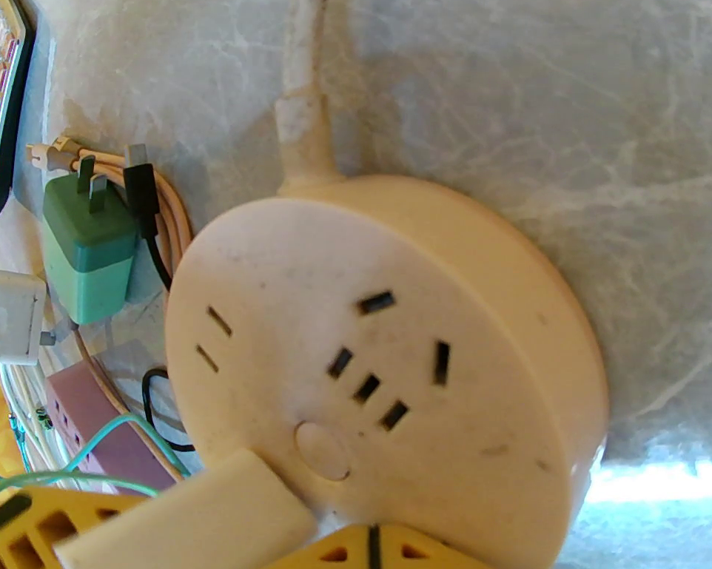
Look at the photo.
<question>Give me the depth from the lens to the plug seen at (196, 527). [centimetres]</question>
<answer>8.4 cm</answer>
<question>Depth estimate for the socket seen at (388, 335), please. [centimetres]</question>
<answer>7.5 cm</answer>
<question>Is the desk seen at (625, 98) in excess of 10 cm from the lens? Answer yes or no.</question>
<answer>no</answer>
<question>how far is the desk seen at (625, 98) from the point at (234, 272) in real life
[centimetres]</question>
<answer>7.7 cm</answer>
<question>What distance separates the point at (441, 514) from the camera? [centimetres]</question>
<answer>7.9 cm</answer>
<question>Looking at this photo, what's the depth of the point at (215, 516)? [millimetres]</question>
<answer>88 mm</answer>
